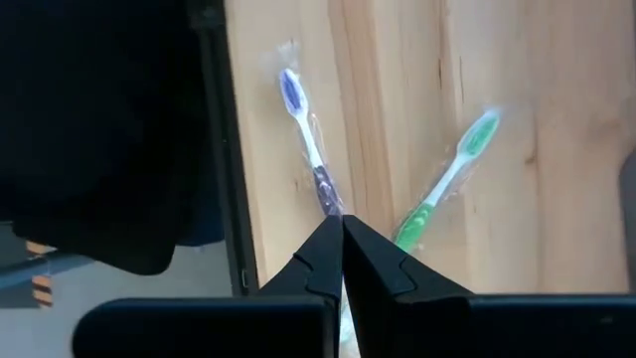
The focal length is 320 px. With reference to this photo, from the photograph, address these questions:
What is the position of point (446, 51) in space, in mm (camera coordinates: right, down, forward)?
(79, -76, 195)

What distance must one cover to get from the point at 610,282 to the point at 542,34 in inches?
6.02

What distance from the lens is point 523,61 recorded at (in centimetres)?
19.0

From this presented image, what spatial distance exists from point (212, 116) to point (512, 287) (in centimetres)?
22.3

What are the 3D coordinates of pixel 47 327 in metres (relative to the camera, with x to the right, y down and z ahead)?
(-1.030, 0.579, 1.227)

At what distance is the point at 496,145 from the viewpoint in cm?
19.5

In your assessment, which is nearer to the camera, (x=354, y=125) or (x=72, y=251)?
(x=354, y=125)

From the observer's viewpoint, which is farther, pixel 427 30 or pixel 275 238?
pixel 275 238

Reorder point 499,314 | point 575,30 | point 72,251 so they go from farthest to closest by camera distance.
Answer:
point 72,251, point 575,30, point 499,314

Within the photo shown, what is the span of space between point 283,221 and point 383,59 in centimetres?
12.2

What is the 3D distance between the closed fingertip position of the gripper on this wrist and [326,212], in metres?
0.104

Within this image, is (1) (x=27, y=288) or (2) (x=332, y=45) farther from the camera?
(1) (x=27, y=288)

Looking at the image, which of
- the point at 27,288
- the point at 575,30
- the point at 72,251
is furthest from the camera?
the point at 27,288

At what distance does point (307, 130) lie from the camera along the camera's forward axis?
211 millimetres

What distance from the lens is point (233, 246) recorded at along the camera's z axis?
0.737 ft

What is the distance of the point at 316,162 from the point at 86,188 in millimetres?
411

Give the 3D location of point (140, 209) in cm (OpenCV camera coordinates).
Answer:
(-25.2, 4.7, 46.2)

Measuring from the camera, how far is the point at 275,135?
21.5cm

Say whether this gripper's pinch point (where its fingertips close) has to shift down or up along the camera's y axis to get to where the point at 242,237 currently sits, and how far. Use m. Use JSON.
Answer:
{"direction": "down", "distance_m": 0.023}

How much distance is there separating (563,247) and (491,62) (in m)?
0.120

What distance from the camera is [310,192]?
214 millimetres

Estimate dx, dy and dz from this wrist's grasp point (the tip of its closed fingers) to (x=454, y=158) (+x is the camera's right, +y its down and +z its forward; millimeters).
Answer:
(73, -29, 87)

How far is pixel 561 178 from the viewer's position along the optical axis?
0.191m

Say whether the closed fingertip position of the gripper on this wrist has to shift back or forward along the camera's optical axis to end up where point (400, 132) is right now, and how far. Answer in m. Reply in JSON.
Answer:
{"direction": "forward", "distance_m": 0.094}

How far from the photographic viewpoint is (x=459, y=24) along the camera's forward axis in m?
0.193

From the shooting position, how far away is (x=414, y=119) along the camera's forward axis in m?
0.201

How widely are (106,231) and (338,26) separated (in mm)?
463
